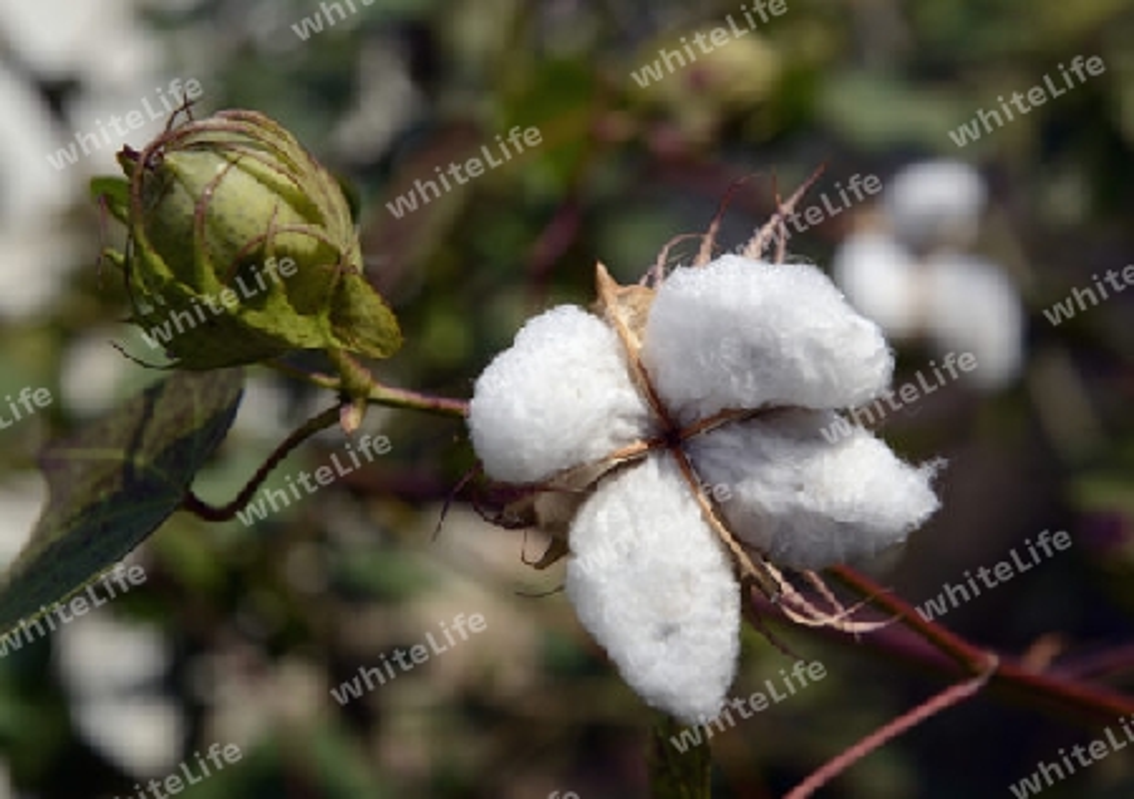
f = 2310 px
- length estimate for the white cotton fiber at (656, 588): 0.042 meters.
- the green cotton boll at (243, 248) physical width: 0.040 meters.
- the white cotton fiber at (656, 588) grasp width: 0.026 meters.
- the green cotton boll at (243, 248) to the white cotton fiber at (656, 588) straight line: 0.089 meters.
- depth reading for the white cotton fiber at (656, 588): 0.371 meters.
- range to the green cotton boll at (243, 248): 0.383 meters.
